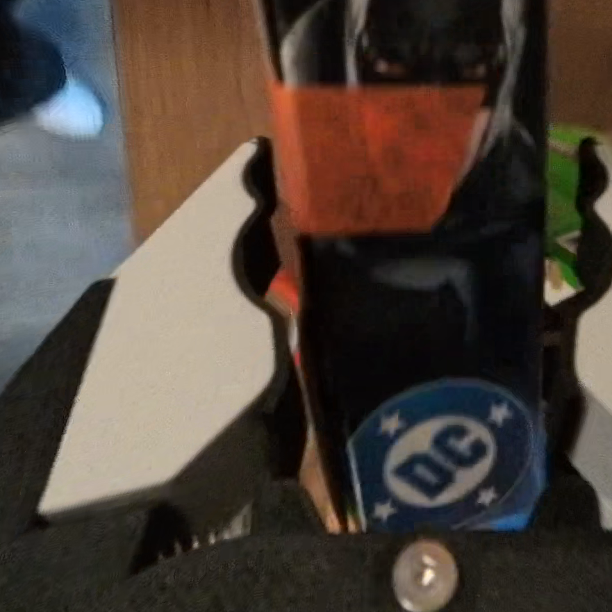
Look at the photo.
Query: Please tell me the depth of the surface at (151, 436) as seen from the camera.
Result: 77 mm
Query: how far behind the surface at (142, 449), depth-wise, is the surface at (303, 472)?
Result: 283 mm
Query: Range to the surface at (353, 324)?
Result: 108 mm
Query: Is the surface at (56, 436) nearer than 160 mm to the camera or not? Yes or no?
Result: yes
